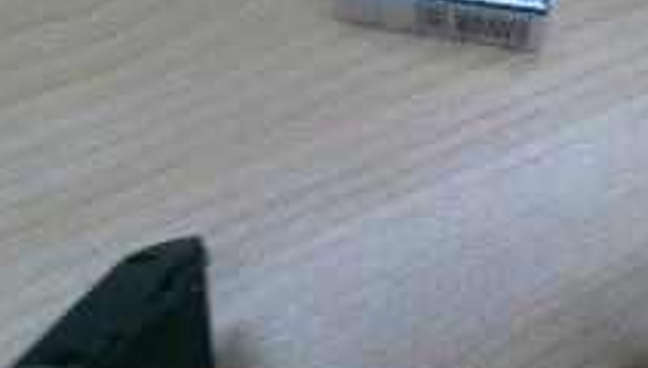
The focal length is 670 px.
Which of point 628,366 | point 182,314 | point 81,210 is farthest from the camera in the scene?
point 81,210

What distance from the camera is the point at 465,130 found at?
0.127 meters

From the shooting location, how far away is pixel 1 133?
0.434 feet

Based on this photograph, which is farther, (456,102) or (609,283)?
(456,102)

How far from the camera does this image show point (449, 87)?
133 mm

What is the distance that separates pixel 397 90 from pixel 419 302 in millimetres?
45

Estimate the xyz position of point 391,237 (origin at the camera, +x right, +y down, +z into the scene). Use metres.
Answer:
(0.012, 0.009, 0.115)

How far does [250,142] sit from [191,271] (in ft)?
0.156

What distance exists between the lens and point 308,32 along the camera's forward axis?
143 mm

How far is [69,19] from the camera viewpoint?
0.486 feet

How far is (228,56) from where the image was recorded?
140mm

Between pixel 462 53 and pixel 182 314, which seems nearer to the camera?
pixel 182 314

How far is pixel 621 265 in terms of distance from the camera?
10.9cm

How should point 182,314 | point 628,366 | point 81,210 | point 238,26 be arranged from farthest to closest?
point 238,26 > point 81,210 > point 628,366 > point 182,314

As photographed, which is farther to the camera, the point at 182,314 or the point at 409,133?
the point at 409,133

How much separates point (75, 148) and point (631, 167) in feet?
0.341

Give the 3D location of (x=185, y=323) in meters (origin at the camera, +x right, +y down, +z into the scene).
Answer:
(-0.016, 0.017, 0.080)

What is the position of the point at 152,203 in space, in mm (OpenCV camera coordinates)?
(-30, 4, 121)

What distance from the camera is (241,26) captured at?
145 millimetres

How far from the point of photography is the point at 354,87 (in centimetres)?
13.4

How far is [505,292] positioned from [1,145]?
0.097 metres

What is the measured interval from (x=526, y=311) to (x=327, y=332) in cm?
3.3

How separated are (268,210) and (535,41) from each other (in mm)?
64
